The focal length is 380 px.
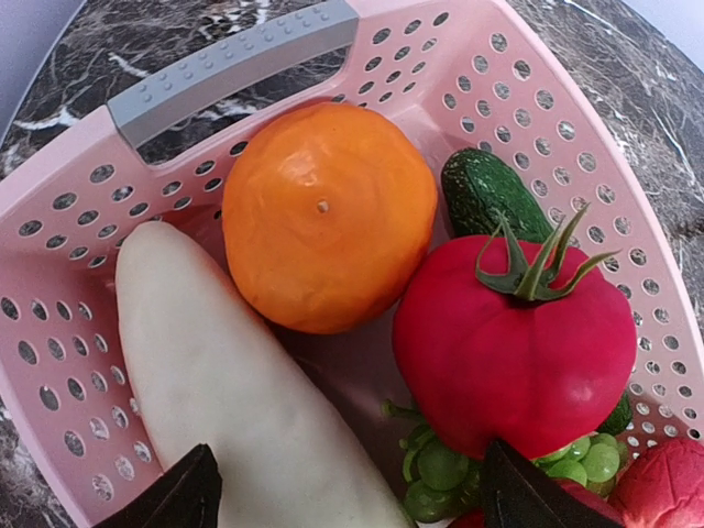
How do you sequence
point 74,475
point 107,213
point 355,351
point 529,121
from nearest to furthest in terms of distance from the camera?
point 74,475 < point 107,213 < point 529,121 < point 355,351

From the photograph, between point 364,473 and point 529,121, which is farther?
point 529,121

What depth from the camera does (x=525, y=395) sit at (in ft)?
0.278

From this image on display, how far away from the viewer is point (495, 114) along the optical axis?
149 millimetres

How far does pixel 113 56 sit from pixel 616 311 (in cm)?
26.5

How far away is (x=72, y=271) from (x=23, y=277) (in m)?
0.030

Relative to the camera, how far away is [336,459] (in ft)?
0.323

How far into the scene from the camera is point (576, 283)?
94mm

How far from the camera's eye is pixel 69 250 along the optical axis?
0.116m

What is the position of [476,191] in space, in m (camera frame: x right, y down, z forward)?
(0.058, -0.032, 0.154)

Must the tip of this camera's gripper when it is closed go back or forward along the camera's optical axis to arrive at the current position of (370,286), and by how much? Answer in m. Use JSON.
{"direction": "forward", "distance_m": 0.020}

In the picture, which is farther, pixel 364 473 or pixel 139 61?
pixel 139 61

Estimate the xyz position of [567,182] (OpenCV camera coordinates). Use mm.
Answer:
(93, -34, 134)

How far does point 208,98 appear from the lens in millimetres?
97

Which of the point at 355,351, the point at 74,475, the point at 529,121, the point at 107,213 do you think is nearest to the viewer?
the point at 74,475

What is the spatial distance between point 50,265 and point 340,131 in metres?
0.116

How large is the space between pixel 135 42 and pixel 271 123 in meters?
0.139

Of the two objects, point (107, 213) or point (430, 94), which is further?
point (430, 94)

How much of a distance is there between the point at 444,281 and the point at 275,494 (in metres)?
0.079

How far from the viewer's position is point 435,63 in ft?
0.487

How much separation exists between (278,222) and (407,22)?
0.084m

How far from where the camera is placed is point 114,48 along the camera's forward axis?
17.0cm

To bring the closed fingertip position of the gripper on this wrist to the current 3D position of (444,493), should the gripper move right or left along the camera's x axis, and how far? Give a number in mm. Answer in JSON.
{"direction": "right", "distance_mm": 34}

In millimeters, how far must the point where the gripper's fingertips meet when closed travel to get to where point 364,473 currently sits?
13

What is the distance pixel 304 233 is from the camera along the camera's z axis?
0.107 m

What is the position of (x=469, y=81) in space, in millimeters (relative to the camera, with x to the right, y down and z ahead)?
(58, -83, 151)

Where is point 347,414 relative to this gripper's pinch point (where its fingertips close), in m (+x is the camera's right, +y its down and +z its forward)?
(0.000, 0.013, 0.068)
